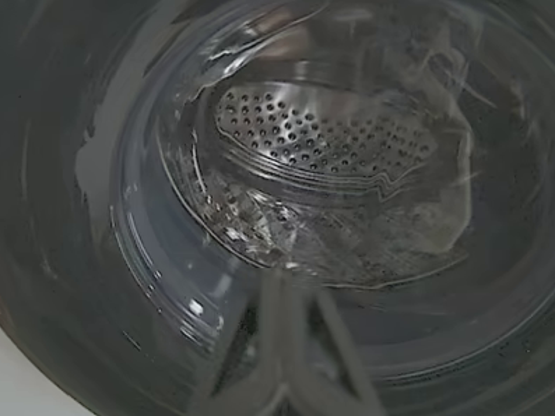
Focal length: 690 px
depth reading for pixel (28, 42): 36.4 centimetres
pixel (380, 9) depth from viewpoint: 36.9 centimetres
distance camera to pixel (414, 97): 41.7 centimetres
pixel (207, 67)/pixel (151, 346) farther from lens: pixel (151, 346)
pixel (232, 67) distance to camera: 40.4 centimetres
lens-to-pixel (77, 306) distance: 47.4 centimetres
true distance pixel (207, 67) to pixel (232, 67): 1.5 centimetres
